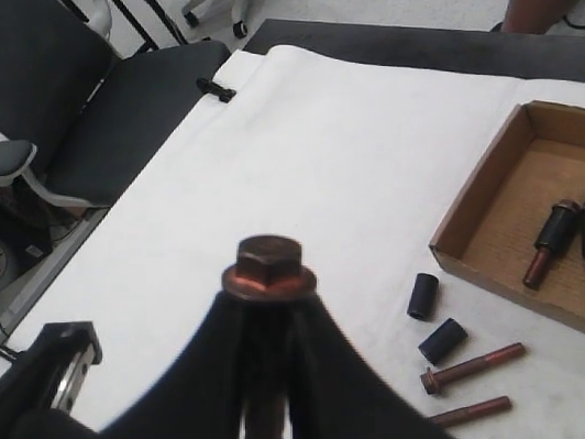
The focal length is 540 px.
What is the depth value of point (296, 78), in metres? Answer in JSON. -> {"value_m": 0.658}
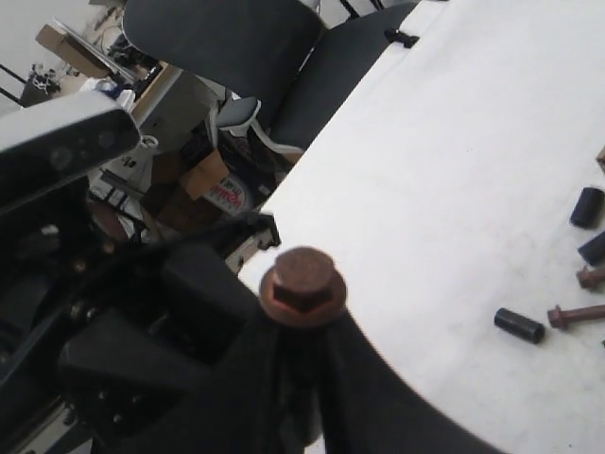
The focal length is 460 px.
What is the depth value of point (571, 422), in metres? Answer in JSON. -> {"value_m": 0.323}
